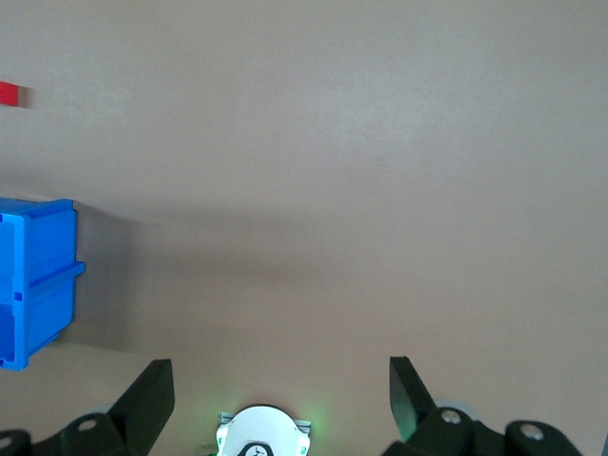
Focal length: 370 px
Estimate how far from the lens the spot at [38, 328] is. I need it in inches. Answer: 23.3 in.
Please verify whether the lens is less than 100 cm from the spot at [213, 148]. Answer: Yes.
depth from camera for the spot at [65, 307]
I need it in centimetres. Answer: 66.9 cm.
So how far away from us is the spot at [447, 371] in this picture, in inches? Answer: 27.7 in.
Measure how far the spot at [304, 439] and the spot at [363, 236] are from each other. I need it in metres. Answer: 0.427 m.
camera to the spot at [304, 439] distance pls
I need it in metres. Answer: 0.729 m.
